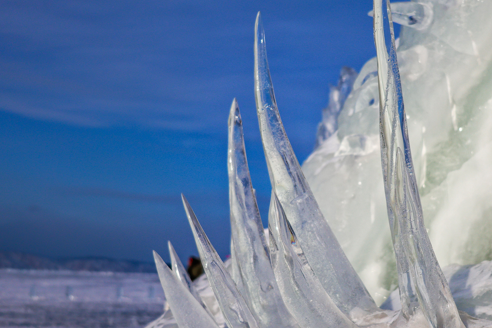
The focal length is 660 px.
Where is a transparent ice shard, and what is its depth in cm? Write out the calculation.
Pixel: (302, 197)
Edge pixels: (256, 17), (347, 314)
Span in pixels = √((347 - 256)² + (314 - 17)²) = 311 px
Real span ≈ 38.0 cm
Depth = focal length × real span / span in pixels = 660 × 38.0 / 311 = 80.6 cm
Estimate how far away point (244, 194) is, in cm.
95.6
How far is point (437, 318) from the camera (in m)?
0.653
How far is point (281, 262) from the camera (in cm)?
74.7
